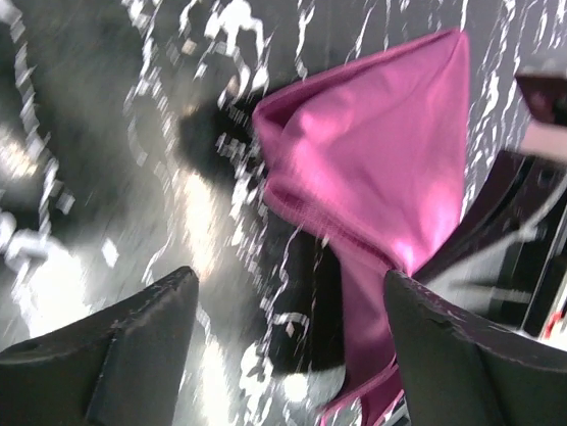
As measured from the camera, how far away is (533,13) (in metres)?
0.413

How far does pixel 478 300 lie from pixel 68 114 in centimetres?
22.5

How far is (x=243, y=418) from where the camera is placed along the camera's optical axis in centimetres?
26.1

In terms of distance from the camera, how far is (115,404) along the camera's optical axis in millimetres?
81

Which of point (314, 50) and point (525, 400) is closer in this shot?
point (525, 400)

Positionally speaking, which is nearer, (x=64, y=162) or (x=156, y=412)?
(x=156, y=412)

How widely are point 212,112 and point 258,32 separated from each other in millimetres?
46

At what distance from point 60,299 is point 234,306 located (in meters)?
0.093

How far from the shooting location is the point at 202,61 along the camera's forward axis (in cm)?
17.8

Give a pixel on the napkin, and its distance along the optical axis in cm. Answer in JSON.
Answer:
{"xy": [378, 171], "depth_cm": 27.9}

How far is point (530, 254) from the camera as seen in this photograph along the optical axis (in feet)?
0.706

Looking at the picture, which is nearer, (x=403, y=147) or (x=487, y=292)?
(x=487, y=292)

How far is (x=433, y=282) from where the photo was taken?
0.708ft

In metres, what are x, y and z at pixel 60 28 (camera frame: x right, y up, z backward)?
(-0.076, 0.063, -0.140)

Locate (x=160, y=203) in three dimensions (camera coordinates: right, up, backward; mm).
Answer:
(-55, 4, -182)

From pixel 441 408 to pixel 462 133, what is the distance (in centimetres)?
29.1

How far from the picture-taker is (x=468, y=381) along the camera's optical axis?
0.252 feet

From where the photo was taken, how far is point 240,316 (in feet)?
0.768
